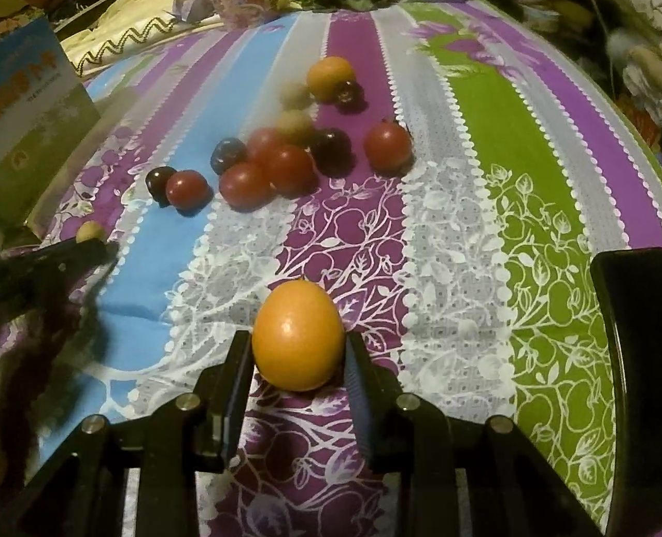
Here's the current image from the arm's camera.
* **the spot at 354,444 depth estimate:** 0.109 m
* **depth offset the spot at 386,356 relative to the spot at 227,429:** 0.057 m
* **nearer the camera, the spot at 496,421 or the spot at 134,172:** The spot at 496,421
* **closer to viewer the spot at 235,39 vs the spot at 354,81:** The spot at 354,81
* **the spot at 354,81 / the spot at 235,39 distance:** 0.333 m
